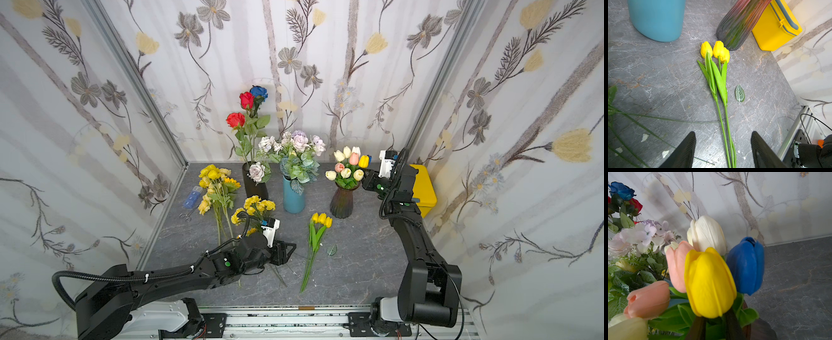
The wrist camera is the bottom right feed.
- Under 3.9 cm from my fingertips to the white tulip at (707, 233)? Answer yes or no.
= No.
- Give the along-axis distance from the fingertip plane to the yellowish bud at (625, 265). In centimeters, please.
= 13
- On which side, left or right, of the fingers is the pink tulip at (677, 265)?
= left
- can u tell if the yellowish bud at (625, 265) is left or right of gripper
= left
